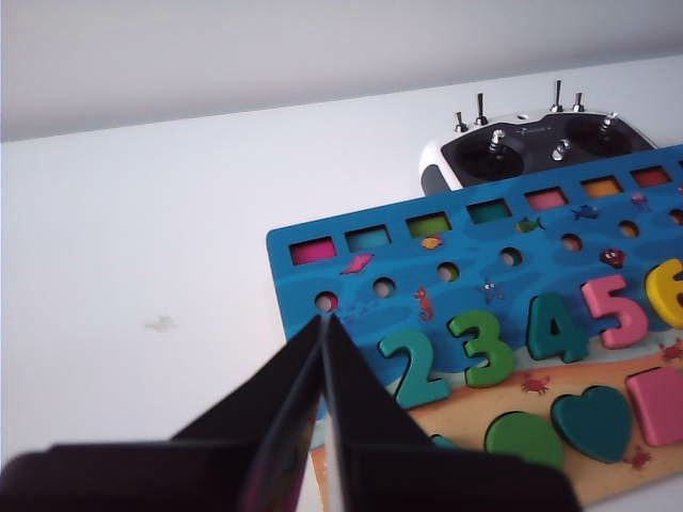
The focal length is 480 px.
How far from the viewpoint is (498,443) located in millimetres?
209

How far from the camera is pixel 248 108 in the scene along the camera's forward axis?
1.758ft

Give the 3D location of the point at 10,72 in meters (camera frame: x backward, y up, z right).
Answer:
(-0.451, 0.173, -0.317)

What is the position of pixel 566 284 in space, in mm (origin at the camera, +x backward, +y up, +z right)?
(-255, -14, 113)

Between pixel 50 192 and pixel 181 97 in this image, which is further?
pixel 181 97

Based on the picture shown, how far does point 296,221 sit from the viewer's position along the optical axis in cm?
39.1

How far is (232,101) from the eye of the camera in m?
0.526

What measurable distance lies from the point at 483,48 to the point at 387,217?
36.7 centimetres

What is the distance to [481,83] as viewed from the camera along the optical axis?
22.52 inches

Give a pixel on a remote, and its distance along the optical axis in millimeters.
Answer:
(534, 149), 337 millimeters

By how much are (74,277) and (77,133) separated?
228mm

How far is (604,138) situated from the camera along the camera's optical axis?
34.5cm

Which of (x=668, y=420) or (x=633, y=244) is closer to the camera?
(x=668, y=420)

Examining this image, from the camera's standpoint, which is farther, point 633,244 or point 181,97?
point 181,97

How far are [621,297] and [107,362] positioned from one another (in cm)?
29.7

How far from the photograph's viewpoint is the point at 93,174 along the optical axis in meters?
0.451

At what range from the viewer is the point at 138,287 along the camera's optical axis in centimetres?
34.5

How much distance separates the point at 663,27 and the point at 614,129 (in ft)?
1.223
